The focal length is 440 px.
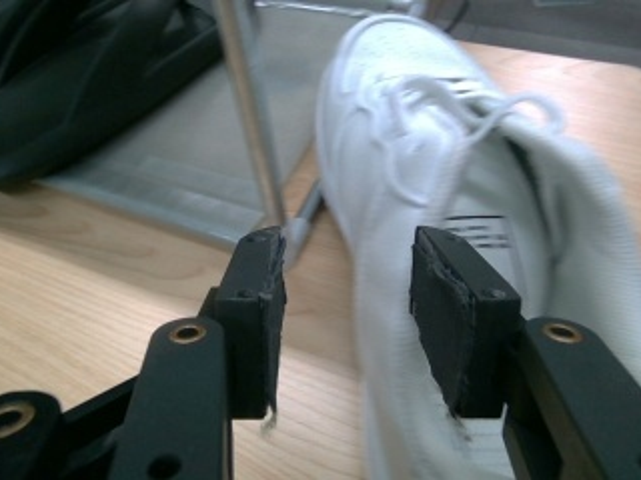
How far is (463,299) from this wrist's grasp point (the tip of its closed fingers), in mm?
42

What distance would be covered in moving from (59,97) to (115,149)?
0.150ft

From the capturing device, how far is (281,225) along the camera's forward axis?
20.4 centimetres

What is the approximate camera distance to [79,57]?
0.983ft

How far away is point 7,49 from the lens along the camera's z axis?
0.294 m

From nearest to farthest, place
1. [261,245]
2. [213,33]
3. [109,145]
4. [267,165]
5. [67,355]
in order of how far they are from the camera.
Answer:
[261,245], [267,165], [67,355], [109,145], [213,33]

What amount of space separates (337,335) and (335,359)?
1.2 centimetres

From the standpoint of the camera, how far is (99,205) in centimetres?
26.8

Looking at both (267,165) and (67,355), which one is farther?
(67,355)

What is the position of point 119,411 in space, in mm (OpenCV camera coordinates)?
(-31, 26, 66)

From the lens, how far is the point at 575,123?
27.3 centimetres

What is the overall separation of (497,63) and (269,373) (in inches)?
12.17

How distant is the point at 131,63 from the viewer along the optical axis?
0.917ft

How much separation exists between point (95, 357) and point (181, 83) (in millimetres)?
198

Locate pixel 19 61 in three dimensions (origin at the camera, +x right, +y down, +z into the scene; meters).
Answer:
(-0.208, -0.124, 0.295)

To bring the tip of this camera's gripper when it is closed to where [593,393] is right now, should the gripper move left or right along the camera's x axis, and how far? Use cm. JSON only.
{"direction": "right", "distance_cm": 2.9}

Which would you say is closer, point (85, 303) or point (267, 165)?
point (267, 165)

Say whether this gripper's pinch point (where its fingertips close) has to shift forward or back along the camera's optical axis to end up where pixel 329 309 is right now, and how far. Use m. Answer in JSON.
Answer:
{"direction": "forward", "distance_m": 0.103}

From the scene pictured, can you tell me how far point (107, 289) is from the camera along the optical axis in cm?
23.3

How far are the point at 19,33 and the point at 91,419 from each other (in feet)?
1.088

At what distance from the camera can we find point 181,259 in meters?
0.241

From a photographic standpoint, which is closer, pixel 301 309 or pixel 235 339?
pixel 235 339

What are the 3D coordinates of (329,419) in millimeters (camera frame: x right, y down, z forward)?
(4, 77, 186)

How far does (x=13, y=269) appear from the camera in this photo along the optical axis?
0.246m

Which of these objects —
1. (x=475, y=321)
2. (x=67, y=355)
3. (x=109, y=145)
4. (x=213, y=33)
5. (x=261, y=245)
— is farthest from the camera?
(x=213, y=33)

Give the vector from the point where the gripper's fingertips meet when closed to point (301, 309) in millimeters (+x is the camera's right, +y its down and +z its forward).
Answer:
(-16, 28, 104)

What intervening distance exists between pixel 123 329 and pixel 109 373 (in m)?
0.022
